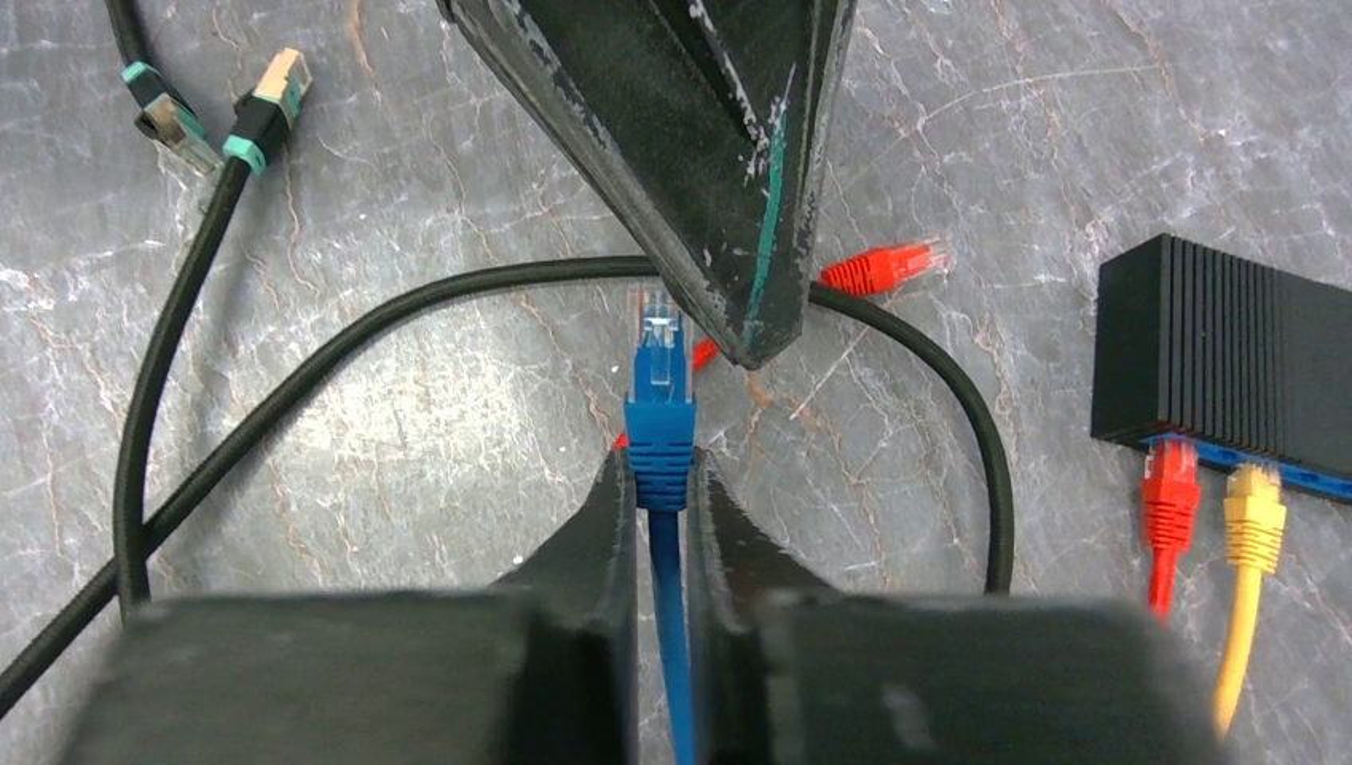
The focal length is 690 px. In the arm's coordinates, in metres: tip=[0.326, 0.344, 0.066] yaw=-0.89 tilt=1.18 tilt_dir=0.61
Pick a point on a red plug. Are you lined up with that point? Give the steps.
Red plug: at (1171, 493)
Going straight down, the gripper lands at: (667, 464)
Gap right in the image ≈ 0.165 m
Gap up in the image ≈ 0.002 m
Image right, in the arm's axes = (cos(yaw), sin(yaw)) = (cos(-0.89), sin(-0.89)) = (0.629, -0.777)
Image up, in the arm's axes = (-sin(yaw), cos(yaw)) = (0.777, 0.629)
Move = gap right × image right + gap up × image up = 0.165 × (0.629, -0.777) + 0.002 × (0.777, 0.629) = (0.105, -0.127) m
Goal = tip + move = (0.326, 0.344) + (0.105, -0.127) = (0.431, 0.217) m
Distance to move = √(0.105² + (-0.127)²) = 0.165 m
Lined up (within 0.02 m)? 0.165 ≥ 0.02, so no
